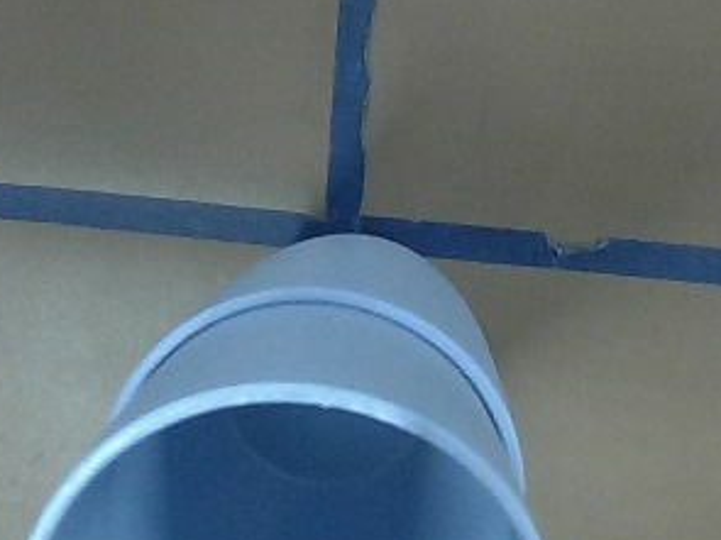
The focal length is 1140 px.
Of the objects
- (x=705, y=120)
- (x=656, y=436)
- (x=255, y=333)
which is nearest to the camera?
(x=255, y=333)

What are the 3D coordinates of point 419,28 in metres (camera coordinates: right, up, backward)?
(0.015, 0.061, -0.288)

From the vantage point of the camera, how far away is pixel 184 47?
0.296 m

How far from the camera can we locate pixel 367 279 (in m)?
0.228

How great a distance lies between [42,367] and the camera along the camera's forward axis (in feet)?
1.055

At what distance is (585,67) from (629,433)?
0.100 metres

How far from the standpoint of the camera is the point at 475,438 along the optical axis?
16.9cm

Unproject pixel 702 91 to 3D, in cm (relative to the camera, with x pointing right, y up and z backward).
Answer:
(8.6, 4.5, -28.3)

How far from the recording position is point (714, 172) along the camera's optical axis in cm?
28.7

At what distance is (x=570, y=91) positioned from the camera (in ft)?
0.941

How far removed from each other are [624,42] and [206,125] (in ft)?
0.357

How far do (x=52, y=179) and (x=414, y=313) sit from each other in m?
0.139

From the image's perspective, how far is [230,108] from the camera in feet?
0.978

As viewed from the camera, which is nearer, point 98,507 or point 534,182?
point 98,507

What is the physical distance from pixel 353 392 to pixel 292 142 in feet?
0.493

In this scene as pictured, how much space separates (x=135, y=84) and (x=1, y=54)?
3.6 cm

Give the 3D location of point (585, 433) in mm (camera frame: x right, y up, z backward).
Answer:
(62, -45, -309)

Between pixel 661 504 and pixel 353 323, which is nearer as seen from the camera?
pixel 353 323

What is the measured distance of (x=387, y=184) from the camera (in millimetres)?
298

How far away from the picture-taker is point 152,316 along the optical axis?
31.5cm

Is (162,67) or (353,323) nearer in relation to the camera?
(353,323)

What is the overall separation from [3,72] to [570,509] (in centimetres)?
19.3

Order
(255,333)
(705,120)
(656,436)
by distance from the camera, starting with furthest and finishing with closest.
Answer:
1. (656,436)
2. (705,120)
3. (255,333)
